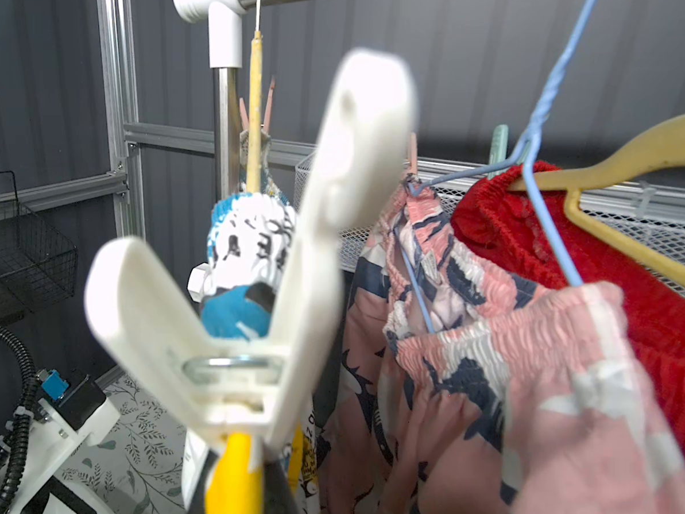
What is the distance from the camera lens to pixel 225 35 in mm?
253

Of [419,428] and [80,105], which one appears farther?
[80,105]

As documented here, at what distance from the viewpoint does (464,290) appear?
28.0cm

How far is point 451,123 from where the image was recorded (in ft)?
1.73

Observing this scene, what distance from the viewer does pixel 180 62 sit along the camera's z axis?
24.49 inches

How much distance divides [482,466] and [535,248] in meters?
0.14

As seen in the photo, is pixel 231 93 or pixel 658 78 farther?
pixel 658 78

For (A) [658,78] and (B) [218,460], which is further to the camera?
(A) [658,78]

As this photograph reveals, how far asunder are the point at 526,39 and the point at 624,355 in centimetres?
42.2

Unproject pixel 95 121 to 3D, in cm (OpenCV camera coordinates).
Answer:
(-45.8, -23.8, 62.8)

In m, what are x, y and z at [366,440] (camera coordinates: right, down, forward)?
(0.019, 0.169, 0.405)

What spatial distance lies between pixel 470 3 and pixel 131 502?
2.499 ft

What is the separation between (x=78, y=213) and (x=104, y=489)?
439 millimetres

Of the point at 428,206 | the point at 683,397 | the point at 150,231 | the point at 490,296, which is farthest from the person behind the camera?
the point at 150,231

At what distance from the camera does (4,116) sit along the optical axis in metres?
0.47

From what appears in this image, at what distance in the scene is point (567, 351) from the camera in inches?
7.05

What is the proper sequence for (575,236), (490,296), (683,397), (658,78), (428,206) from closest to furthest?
(683,397) → (490,296) → (575,236) → (428,206) → (658,78)

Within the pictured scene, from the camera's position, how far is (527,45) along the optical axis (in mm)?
485

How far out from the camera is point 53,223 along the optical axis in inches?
22.89

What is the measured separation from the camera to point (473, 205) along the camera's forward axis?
1.169 ft

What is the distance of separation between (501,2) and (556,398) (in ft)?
1.48

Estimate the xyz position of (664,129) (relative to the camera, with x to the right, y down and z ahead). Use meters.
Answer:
(0.154, -0.060, 0.236)

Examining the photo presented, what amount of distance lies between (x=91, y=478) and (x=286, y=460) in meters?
0.66
